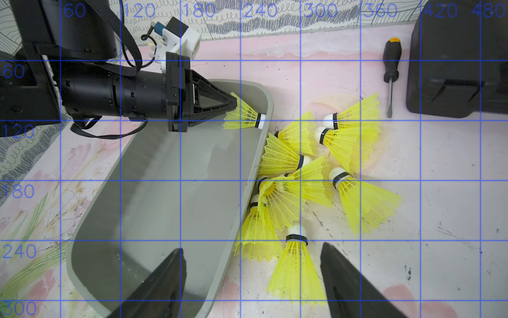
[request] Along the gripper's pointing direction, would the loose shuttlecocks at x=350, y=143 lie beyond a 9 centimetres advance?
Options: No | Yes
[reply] Yes
